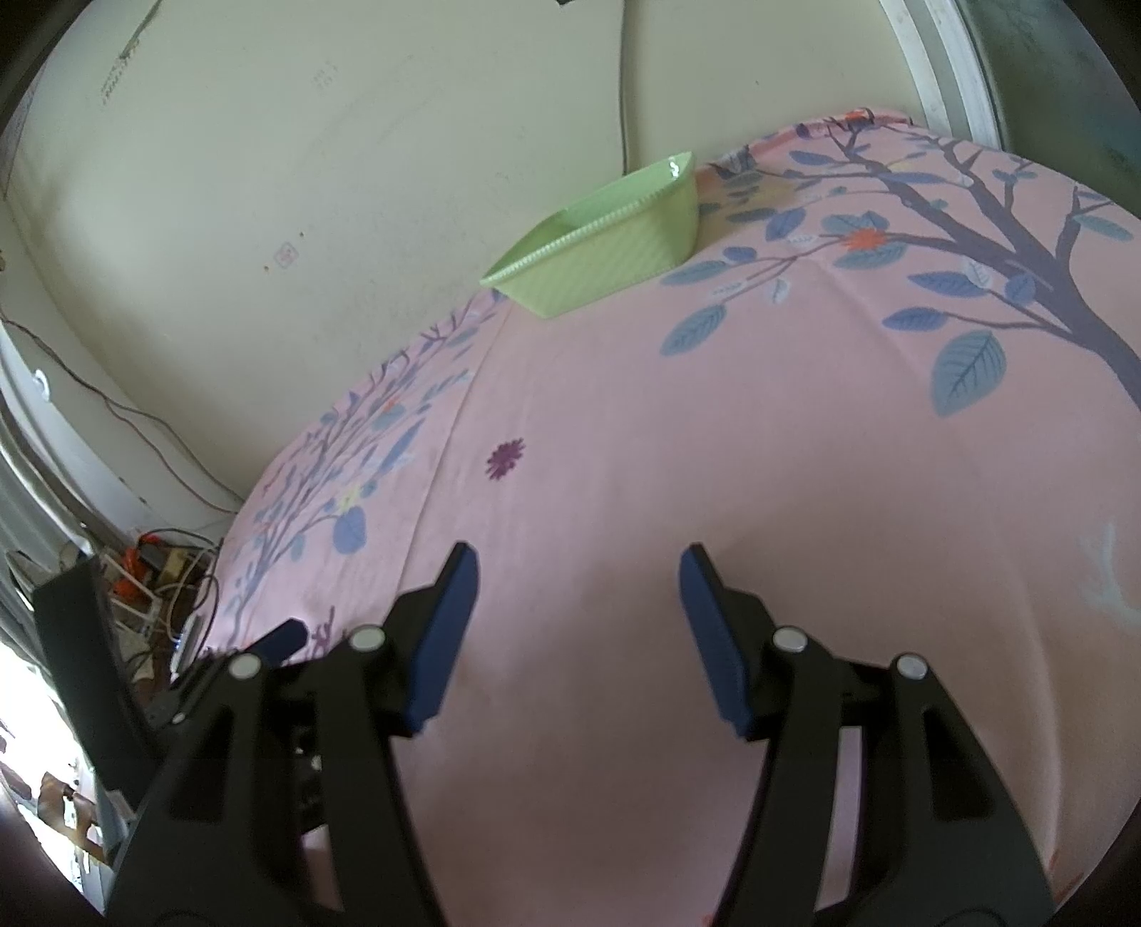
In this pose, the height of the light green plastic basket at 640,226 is two inches.
